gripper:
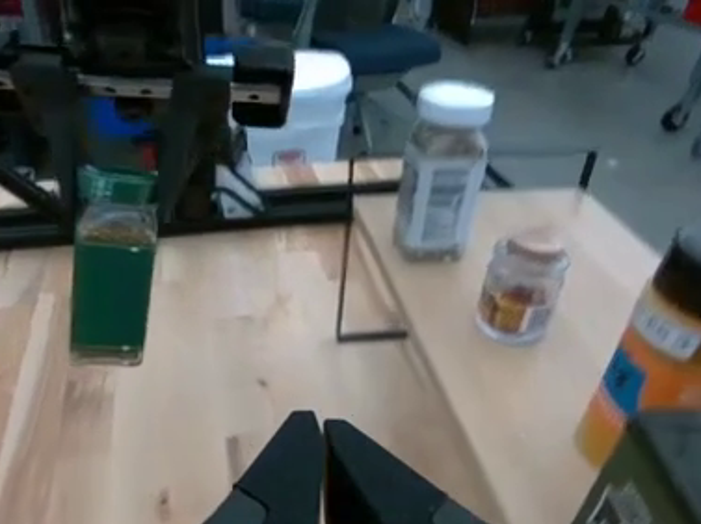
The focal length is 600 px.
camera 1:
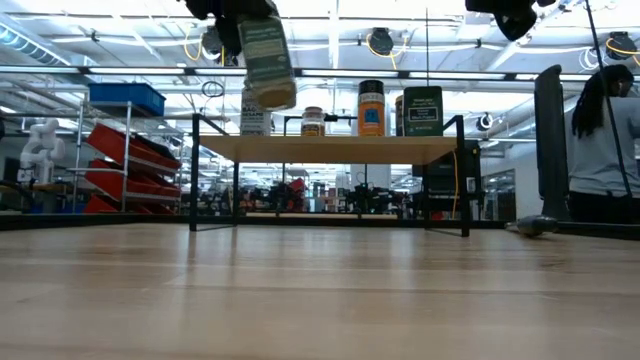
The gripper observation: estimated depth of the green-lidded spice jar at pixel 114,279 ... 32.4 centimetres.
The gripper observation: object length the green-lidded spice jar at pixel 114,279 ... 10.4 centimetres.
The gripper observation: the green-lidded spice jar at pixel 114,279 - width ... 4.2 centimetres.
